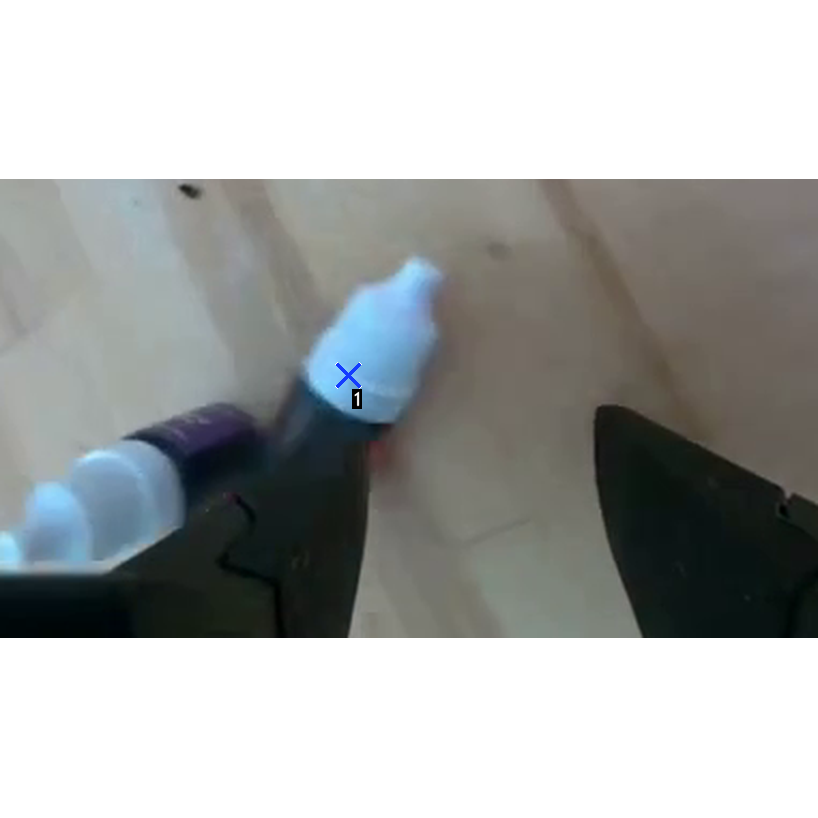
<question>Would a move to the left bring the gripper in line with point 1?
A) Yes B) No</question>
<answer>A</answer>
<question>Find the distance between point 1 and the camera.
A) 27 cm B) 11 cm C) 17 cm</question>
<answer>B</answer>
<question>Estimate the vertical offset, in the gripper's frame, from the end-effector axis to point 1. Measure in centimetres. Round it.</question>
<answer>up 1 cm</answer>
